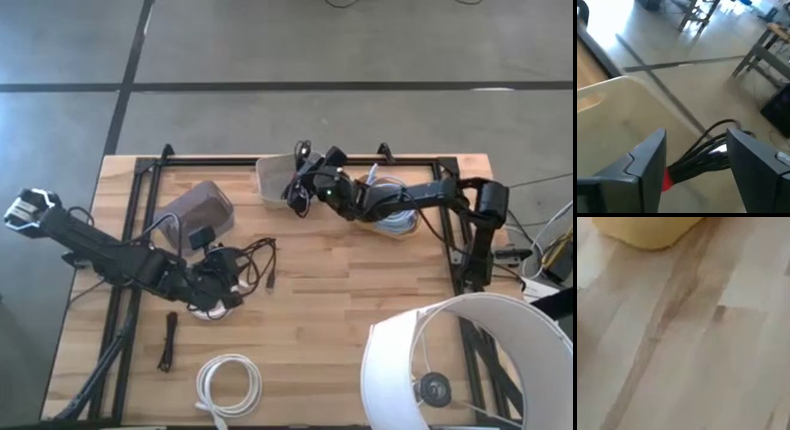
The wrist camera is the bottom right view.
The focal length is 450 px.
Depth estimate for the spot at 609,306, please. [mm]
419

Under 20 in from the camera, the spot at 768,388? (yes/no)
yes

